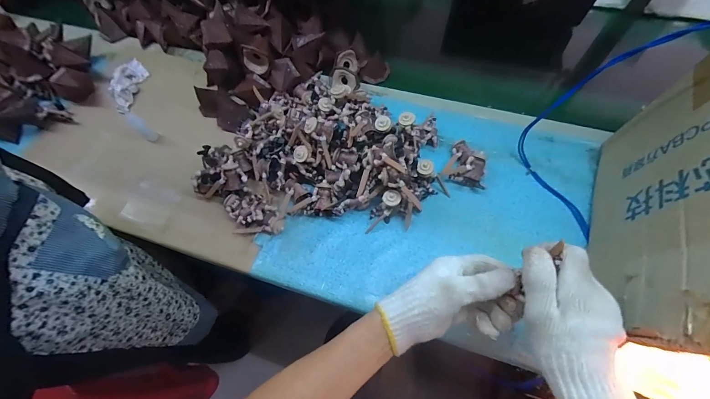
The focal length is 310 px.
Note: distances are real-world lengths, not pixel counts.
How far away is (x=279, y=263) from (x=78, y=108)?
57.6 centimetres

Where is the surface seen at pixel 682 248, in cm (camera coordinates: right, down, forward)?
(33.8, 5.0, 31.7)

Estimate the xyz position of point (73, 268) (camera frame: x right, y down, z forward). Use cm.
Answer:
(-35.6, 8.7, 38.8)

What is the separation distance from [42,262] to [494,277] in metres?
0.526

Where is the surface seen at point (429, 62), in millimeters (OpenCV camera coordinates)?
(193, -353, 788)

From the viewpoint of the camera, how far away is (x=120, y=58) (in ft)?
2.339

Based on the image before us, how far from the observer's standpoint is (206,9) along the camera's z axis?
2.212ft

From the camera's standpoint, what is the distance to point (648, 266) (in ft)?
1.140

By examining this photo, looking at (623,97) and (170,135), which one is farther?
(623,97)

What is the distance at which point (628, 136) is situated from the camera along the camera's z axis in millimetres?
467

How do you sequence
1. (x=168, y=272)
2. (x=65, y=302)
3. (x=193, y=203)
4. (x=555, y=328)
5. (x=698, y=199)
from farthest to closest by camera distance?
1. (x=168, y=272)
2. (x=193, y=203)
3. (x=65, y=302)
4. (x=698, y=199)
5. (x=555, y=328)

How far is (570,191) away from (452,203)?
198 mm

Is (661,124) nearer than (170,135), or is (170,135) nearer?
(661,124)

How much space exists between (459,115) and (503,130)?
0.087m

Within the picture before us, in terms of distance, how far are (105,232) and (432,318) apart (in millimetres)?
477

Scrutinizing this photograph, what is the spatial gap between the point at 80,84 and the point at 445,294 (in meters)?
0.821

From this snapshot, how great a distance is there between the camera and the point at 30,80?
2.055ft

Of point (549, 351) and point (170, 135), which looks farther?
point (170, 135)

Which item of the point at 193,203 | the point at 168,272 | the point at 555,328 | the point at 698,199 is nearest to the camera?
the point at 555,328

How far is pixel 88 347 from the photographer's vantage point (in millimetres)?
430

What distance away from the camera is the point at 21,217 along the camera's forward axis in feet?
1.177

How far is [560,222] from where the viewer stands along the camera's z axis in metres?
0.493

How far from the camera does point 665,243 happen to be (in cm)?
33.9
